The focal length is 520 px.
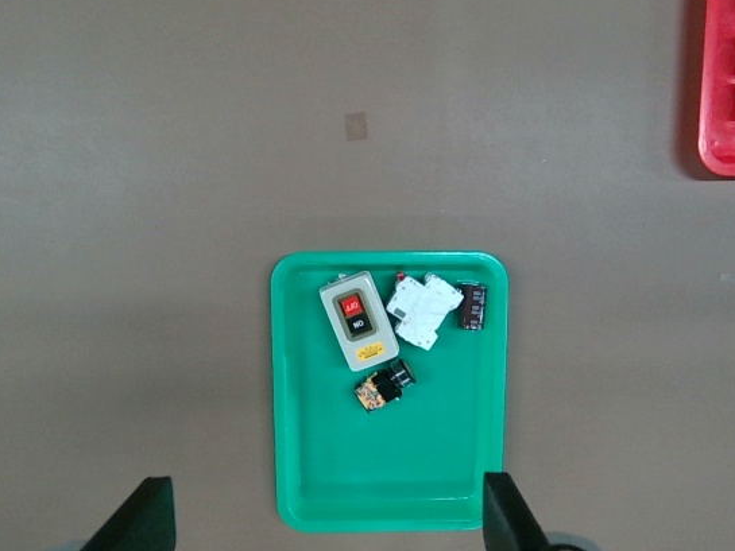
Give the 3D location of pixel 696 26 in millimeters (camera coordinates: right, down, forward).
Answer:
(364, -276, 582)

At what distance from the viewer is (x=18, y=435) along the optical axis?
61.7 cm

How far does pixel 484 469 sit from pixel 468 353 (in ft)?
0.47

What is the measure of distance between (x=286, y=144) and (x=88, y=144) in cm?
22.1

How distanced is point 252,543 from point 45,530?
25.7cm

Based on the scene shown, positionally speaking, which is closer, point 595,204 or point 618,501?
point 595,204

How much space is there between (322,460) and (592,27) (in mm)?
584

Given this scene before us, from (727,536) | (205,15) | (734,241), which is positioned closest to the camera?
(205,15)

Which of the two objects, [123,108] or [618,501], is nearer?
[123,108]

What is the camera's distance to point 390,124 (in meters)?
0.59

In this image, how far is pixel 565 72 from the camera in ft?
1.92

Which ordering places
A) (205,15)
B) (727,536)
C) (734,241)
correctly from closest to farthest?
(205,15), (734,241), (727,536)

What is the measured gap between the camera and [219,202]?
591mm

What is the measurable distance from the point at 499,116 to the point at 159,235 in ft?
1.33

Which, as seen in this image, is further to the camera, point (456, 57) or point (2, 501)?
point (2, 501)

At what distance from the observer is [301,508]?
62.1 cm

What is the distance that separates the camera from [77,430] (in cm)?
61.8

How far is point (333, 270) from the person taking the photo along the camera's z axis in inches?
23.48

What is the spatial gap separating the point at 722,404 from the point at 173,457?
671 mm

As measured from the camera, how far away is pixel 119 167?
584 millimetres

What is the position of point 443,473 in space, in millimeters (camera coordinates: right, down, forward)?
(92, 242, 631)

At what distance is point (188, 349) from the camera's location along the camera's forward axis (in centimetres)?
60.9

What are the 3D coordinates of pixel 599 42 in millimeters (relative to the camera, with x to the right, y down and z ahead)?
(257, -258, 581)
